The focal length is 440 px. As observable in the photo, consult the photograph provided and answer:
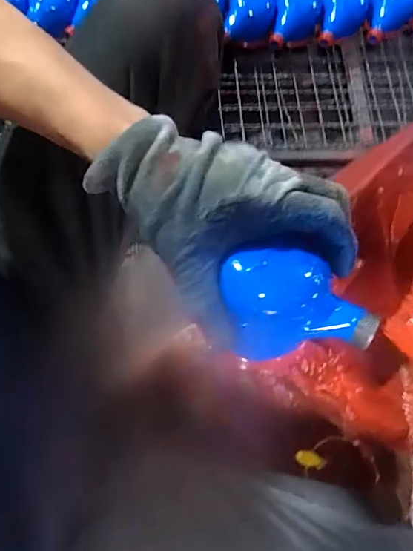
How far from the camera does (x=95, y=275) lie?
1.469 ft

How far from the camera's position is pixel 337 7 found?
2.491ft

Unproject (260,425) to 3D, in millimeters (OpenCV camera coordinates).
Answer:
(101, 272, 833)

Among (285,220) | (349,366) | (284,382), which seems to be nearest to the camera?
(285,220)

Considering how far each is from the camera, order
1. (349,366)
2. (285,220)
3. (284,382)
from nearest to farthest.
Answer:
(285,220) < (349,366) < (284,382)

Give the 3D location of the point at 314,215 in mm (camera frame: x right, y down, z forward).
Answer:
(62, -35, 253)

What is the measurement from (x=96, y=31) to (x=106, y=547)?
1.461 feet

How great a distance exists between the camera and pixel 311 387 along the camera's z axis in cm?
64.7

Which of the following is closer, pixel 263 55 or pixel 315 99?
pixel 315 99

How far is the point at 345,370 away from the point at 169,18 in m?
0.523

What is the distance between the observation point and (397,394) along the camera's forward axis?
0.564m

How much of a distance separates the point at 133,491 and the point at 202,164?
11.68 inches

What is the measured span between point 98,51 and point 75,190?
0.438 feet

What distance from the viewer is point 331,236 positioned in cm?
26.1

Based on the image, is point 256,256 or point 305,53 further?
point 305,53

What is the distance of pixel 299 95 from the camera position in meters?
0.779

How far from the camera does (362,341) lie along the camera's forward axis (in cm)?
26.5

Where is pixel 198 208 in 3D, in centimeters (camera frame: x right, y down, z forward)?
(-0.4, -3.9, 25.3)

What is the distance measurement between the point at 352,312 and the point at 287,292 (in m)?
0.043

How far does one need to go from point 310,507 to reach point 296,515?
0.86 inches

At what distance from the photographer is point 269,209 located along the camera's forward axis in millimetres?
247

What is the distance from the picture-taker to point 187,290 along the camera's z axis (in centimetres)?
26.1

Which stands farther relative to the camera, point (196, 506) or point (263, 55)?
point (263, 55)
